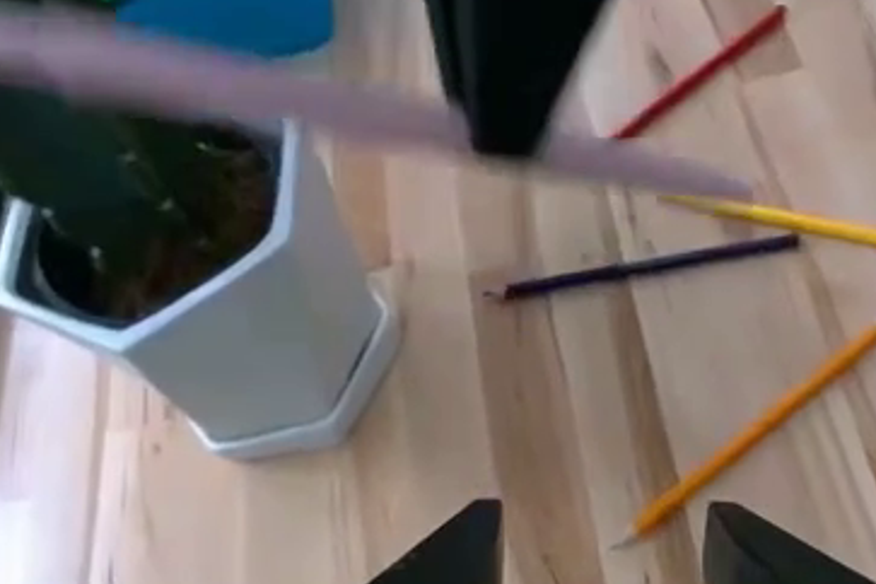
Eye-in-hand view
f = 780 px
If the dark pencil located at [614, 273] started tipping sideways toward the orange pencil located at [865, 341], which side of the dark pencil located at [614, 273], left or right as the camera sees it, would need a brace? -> right
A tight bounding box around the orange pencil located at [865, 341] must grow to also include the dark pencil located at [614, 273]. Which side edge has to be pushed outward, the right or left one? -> left
